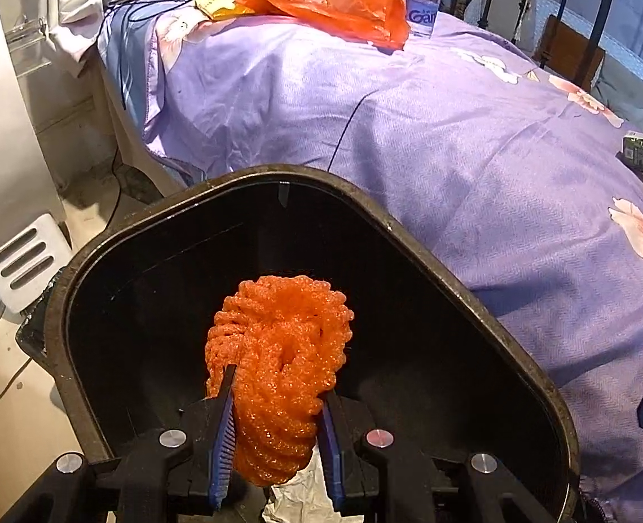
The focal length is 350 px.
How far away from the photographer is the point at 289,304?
0.12 metres

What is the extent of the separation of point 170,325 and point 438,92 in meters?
0.30

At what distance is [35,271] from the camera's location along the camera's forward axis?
0.69m

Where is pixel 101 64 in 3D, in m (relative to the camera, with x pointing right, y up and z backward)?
(-0.496, 0.483, -0.600)

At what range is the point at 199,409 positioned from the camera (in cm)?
8.5

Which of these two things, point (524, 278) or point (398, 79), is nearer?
point (524, 278)

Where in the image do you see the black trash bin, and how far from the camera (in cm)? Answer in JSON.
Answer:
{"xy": [187, 201], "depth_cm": 20.4}

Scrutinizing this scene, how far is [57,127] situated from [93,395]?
122.7 centimetres

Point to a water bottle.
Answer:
(423, 1)

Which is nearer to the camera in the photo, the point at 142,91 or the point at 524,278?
the point at 524,278

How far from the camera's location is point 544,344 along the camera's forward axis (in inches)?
7.06

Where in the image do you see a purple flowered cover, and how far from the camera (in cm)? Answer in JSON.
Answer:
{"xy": [446, 161], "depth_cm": 22.6}

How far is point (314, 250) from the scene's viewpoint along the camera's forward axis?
265 mm

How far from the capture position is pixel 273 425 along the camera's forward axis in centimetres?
8.4

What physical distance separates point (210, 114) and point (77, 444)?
0.75 m

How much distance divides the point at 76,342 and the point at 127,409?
2.50 inches

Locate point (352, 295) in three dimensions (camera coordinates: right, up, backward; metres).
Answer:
(0.023, -0.025, -0.259)

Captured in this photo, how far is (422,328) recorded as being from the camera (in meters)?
0.21

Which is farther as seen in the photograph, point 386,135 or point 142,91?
point 142,91

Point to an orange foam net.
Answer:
(280, 359)

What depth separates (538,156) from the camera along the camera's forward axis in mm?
225
